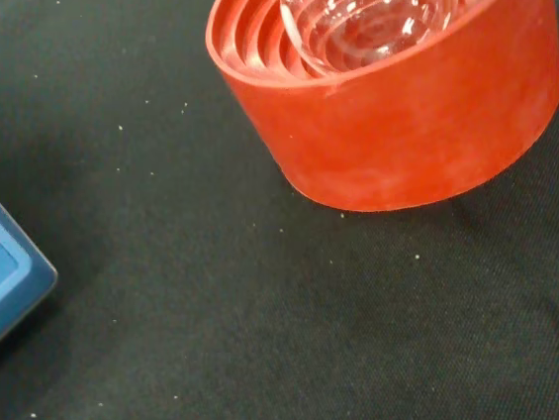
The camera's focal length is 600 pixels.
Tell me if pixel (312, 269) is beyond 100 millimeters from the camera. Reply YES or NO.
YES
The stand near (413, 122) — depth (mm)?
146 millimeters
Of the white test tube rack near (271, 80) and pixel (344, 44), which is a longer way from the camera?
Not found
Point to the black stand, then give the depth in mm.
No black stand in this image
